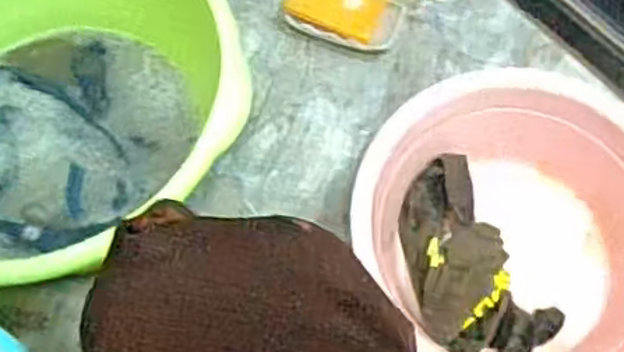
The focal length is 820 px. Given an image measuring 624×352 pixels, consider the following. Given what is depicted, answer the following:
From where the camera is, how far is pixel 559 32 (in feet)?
3.031

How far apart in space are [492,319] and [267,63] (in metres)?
0.384

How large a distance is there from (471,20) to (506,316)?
360mm

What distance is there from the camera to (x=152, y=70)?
0.878m

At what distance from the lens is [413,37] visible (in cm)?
91.8

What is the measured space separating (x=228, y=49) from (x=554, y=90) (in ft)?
1.017

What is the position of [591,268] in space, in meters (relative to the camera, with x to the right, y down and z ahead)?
(0.283, 0.094, 0.815)

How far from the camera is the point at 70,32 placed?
0.905 metres

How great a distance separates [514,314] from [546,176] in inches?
7.17

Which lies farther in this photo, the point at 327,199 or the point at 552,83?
the point at 327,199

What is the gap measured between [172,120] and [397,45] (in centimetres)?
26.1

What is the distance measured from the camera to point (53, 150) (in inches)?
33.27

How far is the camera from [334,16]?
0.908 metres

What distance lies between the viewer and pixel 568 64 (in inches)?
35.70

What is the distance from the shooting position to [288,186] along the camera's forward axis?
858mm

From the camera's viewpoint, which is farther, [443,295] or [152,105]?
[152,105]

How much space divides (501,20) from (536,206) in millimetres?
229

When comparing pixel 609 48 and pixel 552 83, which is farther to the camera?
pixel 609 48

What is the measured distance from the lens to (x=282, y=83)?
0.906 meters

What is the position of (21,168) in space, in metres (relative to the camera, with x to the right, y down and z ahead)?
(-0.288, -0.008, 0.839)

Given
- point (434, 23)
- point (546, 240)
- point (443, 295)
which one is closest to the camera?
point (443, 295)

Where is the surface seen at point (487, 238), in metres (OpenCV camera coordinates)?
(0.167, 0.059, 0.768)

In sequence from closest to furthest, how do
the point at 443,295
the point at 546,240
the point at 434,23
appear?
1. the point at 443,295
2. the point at 546,240
3. the point at 434,23
